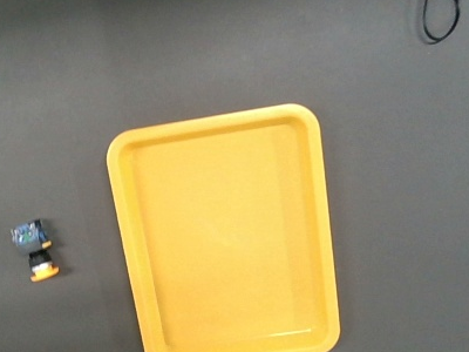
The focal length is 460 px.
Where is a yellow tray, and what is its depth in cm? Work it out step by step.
Pixel: (219, 195)
Opposite edges: (126, 257), (328, 225)
Size in the image = √((328 − 126)² + (257 − 225)²) = 205 px
Real size ≈ 26.3 cm
Depth = focal length × real size / size in the image = 460 × 26.3 / 205 = 59.0 cm
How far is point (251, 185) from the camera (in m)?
0.592
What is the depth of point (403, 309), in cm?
61.5
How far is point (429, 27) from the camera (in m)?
0.537
